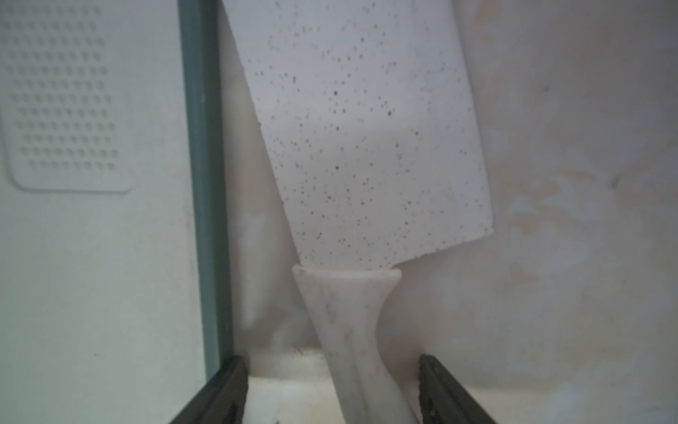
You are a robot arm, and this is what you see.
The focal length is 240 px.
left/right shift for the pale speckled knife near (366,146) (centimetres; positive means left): -1.0
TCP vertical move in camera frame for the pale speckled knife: up
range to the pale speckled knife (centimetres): 8.0
